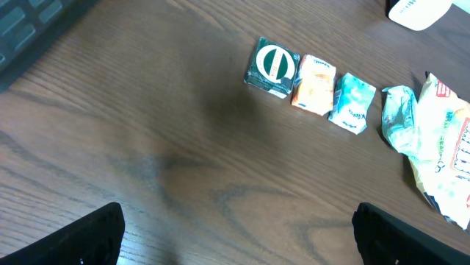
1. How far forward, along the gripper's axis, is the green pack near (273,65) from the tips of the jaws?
Only counting the approach direction, the green pack near (273,65) is forward of the fingertip plane by 249 mm.
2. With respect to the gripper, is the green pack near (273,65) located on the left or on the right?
Relative to my fingers, the green pack near (273,65) is on my right.
